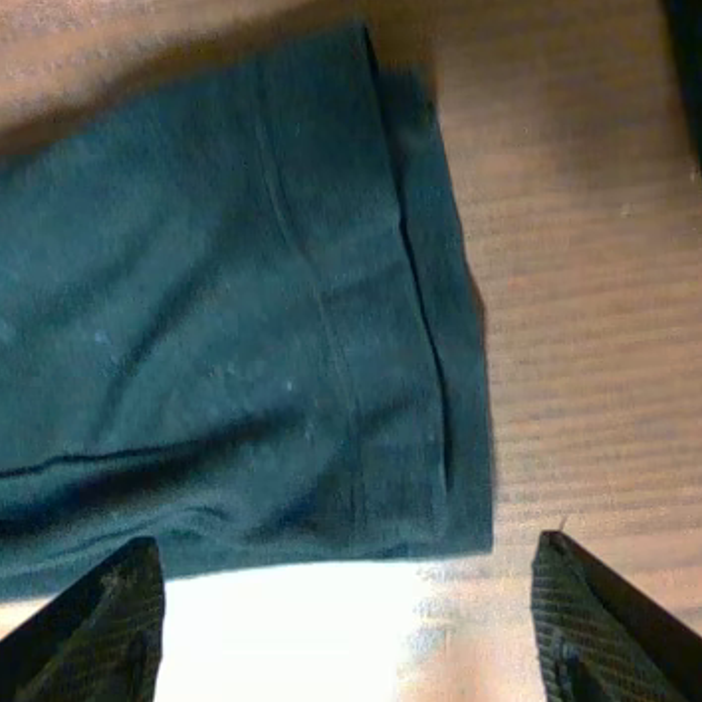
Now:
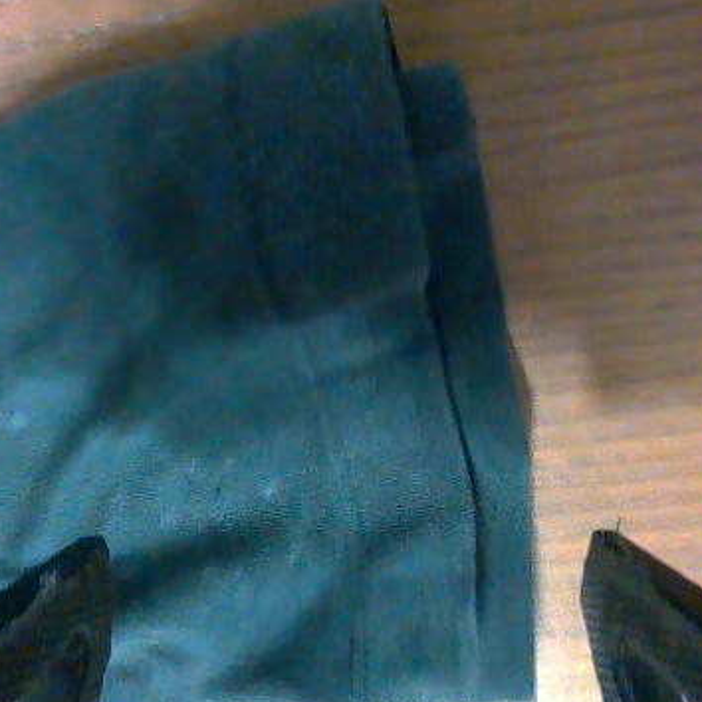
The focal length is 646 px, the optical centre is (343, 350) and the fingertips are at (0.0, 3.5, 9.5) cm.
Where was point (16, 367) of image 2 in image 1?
[102, 296]
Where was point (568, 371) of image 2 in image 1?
[511, 292]
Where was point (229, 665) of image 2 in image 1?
[262, 517]
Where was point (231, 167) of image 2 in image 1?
[261, 144]
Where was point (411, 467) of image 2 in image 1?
[394, 362]
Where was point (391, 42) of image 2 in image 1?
[371, 55]
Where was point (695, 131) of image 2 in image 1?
[596, 108]
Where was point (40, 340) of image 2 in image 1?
[121, 273]
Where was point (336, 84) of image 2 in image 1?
[332, 85]
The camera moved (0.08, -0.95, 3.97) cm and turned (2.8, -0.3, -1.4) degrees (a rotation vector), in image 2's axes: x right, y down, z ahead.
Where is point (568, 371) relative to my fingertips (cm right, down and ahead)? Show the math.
In image 1: (511, 292)
Lens distortion: small
Without the rotation = (511, 292) rotated by (-2.8, 0.3, 1.4) degrees = (515, 328)
Shift in x = 515 − 568 = -53 px
Pixels from centre = 515 − 343 = 172 px
Depth = (focal length × move right − pixels from centre × move ahead) ÷ shift = (646 × 0.08 − 172 × 3.97) ÷ (-53) = (51.68 − 682.84) ÷ (-53) = -631.16 ÷ (-53) = 11.9 cm
Right of the camera = (x − centre x) × depth ÷ focal length = (568 − 343) × 11.9 ÷ 646 = 4.1 cm
Down from the camera = (y − centre y) × depth ÷ focal length = (371 − 350) × 11.9 ÷ 646 = 0.4 cm
From the fingertips = (right, down, depth) − fingertips = (4.1, 0.4, 11.9) − (0.0, 3.5, 9.5) = (4.1, -3.1, 2.4) cm
Would the fingertips close on that exact spot? no
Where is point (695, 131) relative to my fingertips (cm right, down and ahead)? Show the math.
In image 1: (596, 108)
Lens distortion: small
Without the rotation = (596, 108) rotated by (-2.8, 0.3, 1.4) degrees = (601, 149)
Shift in x = 601 − 695 = -94 px
Pixels from centre = 601 − 343 = 258 px
Depth = (focal length × move right − pixels from centre × move ahead) ÷ shift = (646 × 0.08 − 258 × 3.97) ÷ (-94) = (51.68 − 1024.26) ÷ (-94) = -972.58 ÷ (-94) = 10.3 cm
Right of the camera = (x − centre x) × depth ÷ focal length = (695 − 343) × 10.3 ÷ 646 = 5.6 cm
Down from the camera = (y − centre y) × depth ÷ focal length = (131 − 350) × 10.3 ÷ 646 = -3.5 cm
From the fingertips = (right, down, depth) − fingertips = (5.6, -3.5, 10.3) − (0.0, 3.5, 9.5) = (5.6, -7.0, 0.8) cm
Would the fingertips close on that exact spot? no
